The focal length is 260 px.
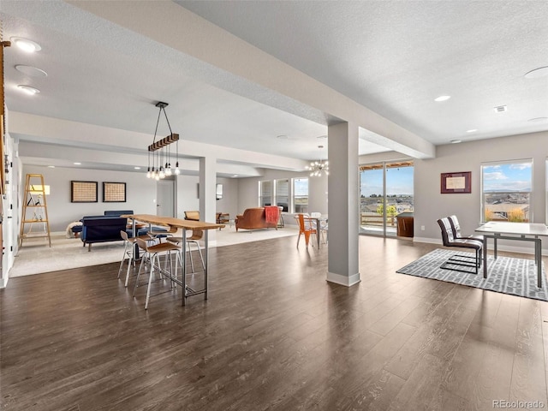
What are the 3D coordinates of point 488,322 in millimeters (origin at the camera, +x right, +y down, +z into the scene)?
(2053, 1119, 2500)

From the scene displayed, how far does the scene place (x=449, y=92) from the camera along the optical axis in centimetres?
340

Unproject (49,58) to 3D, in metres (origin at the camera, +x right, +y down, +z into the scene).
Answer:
(-2.22, -1.45, 2.58)

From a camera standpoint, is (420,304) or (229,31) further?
(420,304)

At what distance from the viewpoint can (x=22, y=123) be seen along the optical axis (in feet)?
13.9

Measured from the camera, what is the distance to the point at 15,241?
544cm

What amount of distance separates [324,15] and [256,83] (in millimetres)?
774

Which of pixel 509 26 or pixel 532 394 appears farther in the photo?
pixel 509 26

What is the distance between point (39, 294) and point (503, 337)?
197 inches

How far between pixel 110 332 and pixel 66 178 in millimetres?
9082

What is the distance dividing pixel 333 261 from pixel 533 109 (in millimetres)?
3865

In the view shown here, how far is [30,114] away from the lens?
4.28m

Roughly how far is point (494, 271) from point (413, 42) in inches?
152

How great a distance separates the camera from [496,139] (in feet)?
19.4

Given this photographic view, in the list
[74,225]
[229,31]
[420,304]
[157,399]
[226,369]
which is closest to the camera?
[157,399]

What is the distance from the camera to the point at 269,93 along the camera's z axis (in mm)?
2631

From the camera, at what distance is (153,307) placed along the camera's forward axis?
9.48 feet

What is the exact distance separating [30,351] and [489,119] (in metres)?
6.68

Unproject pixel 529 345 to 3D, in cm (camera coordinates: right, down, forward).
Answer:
(206, 113, 211)

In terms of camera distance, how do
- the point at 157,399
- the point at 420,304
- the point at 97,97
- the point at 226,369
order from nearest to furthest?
the point at 157,399
the point at 226,369
the point at 420,304
the point at 97,97

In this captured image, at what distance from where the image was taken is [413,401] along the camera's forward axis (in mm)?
1522

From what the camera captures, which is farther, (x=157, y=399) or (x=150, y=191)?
(x=150, y=191)

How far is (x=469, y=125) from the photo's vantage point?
4.89 meters
